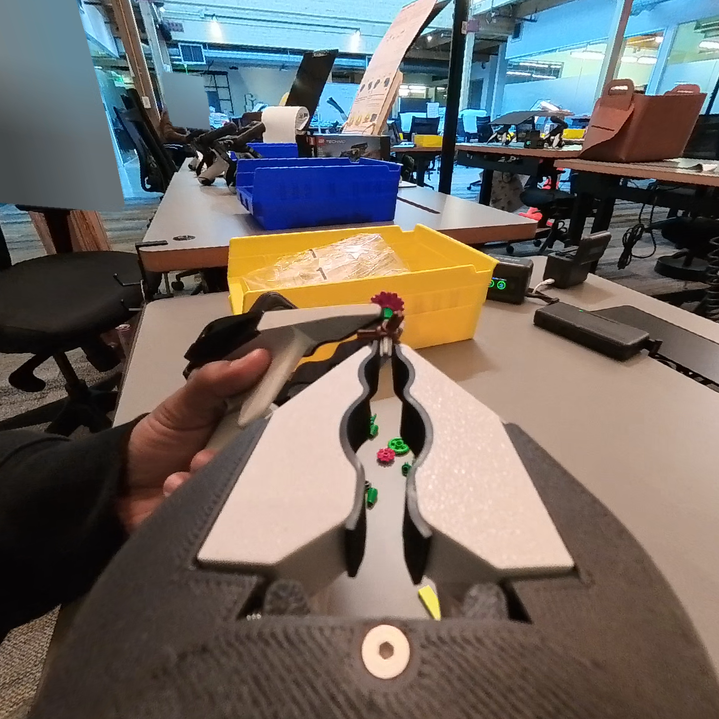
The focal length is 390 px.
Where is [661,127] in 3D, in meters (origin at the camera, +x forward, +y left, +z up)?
(1.800, -1.430, 1.081)

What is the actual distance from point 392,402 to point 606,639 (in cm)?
33.8

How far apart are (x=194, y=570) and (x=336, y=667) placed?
29mm

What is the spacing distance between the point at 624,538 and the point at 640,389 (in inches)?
16.27

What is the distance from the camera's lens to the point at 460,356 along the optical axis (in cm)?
46.2

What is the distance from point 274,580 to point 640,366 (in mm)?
502

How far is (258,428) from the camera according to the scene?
0.306 feet

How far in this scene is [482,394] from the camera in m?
0.393

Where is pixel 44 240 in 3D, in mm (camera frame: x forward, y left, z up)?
(1579, 1155, 431)

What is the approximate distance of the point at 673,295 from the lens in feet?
6.512

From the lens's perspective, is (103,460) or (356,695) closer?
(356,695)

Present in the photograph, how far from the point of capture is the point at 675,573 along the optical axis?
222 mm

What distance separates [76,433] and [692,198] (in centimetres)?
235.8

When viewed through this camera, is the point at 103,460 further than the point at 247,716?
Yes

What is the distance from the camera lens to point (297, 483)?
78 mm

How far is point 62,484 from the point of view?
0.210 m

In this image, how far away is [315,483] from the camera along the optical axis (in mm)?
78

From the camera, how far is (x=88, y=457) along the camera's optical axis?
214mm

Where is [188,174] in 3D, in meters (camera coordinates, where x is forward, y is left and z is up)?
(1.577, 0.633, 0.689)

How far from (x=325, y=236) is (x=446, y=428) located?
1.720 feet
